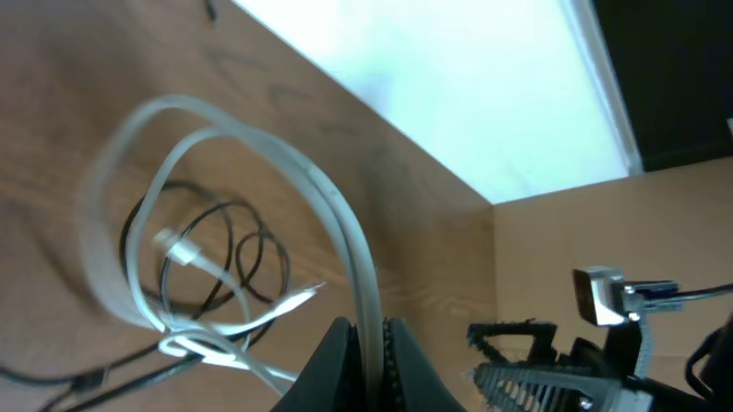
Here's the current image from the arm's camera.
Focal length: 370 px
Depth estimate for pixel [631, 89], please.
0.640 m
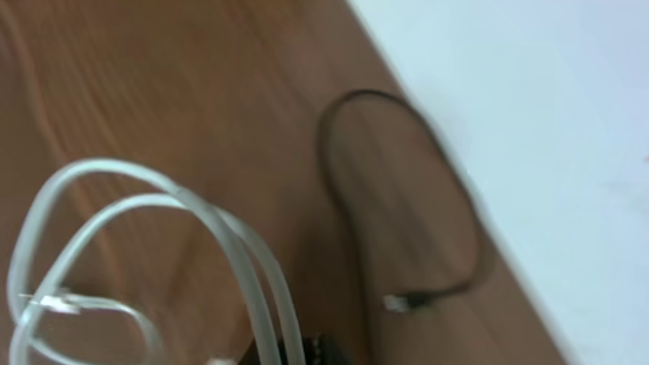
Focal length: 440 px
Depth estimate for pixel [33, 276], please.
0.263 m
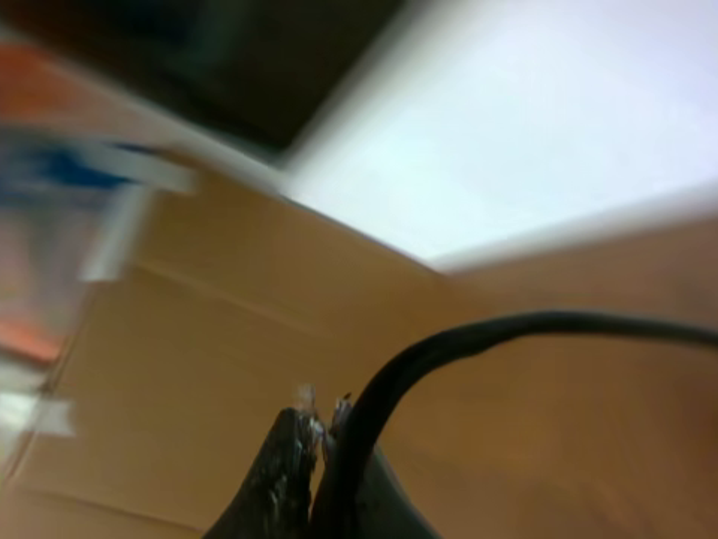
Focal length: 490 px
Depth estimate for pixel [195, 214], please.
0.854 m
